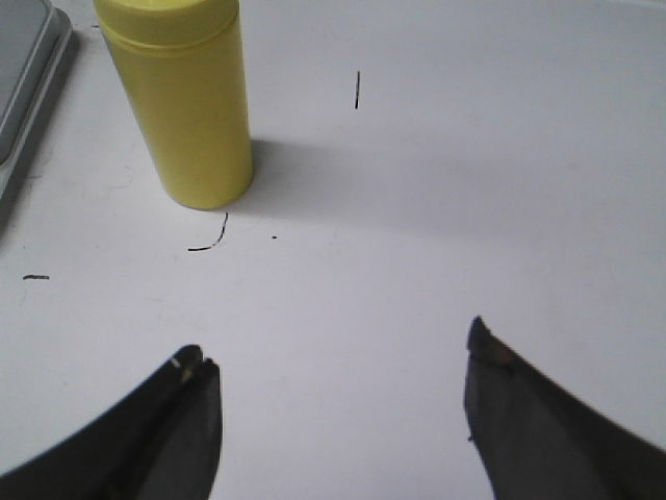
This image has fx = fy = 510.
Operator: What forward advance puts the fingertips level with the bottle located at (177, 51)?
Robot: Only counting the approach direction, the bottle located at (177, 51) is forward of the fingertip plane by 0.138 meters.
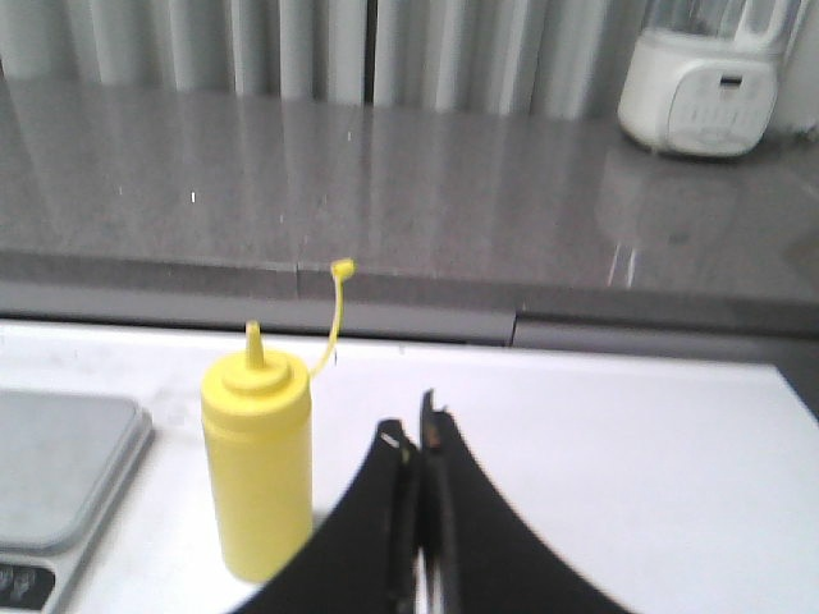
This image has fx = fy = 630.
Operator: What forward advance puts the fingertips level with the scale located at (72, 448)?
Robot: Only counting the approach direction, the scale located at (72, 448) is forward of the fingertip plane by 0.303 meters.
